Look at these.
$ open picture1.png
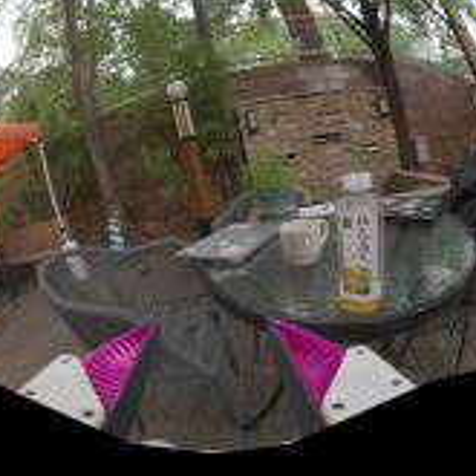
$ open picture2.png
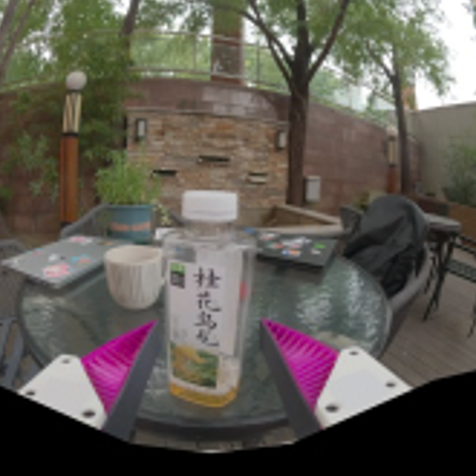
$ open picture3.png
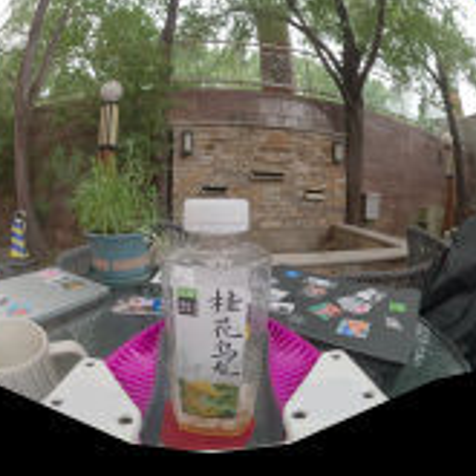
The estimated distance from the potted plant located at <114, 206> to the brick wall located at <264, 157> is 287 centimetres.
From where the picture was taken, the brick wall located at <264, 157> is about 309 centimetres away.
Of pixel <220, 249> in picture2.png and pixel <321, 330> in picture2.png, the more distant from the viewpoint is pixel <321, 330> in picture2.png.
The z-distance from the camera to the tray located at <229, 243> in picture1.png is 72 centimetres.
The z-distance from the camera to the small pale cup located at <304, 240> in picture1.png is 50 centimetres.
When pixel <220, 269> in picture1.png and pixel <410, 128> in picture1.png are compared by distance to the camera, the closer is pixel <220, 269> in picture1.png.
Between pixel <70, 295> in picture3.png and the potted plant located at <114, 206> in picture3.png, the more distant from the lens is the potted plant located at <114, 206> in picture3.png.
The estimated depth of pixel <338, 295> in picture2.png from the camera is 44 centimetres.
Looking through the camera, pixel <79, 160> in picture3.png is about 207 centimetres away.
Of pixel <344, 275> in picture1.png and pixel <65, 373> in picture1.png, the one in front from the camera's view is pixel <65, 373> in picture1.png.
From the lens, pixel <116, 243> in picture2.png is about 63 centimetres away.
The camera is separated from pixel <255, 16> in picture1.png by 269 centimetres.
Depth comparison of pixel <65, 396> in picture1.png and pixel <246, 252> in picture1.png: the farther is pixel <246, 252> in picture1.png.
